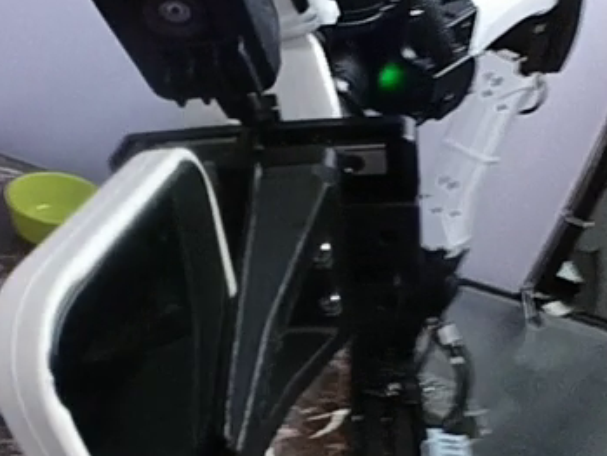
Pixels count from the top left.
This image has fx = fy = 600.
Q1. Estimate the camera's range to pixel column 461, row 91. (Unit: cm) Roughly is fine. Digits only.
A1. 29

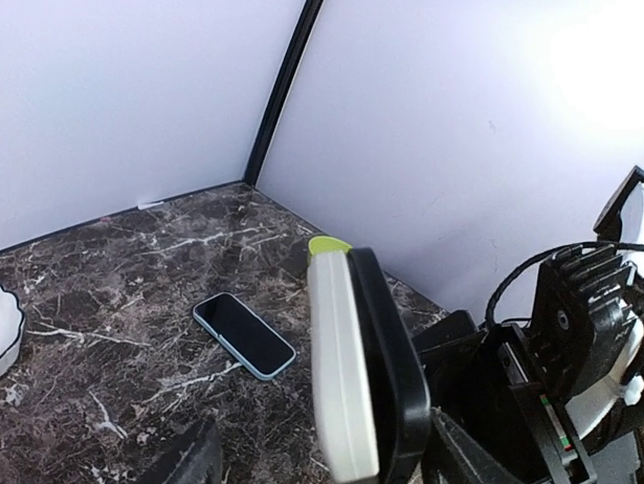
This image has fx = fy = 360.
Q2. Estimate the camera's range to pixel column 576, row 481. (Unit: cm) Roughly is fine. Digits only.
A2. 10

